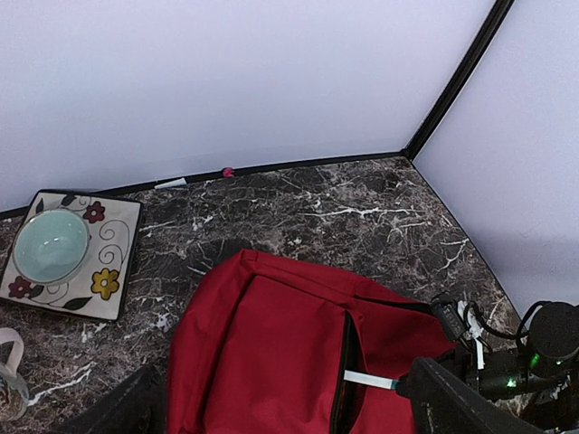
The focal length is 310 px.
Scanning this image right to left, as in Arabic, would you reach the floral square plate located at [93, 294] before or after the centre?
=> after
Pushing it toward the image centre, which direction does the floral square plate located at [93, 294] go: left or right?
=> right
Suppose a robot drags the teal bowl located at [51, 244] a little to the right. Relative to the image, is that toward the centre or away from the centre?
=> toward the centre
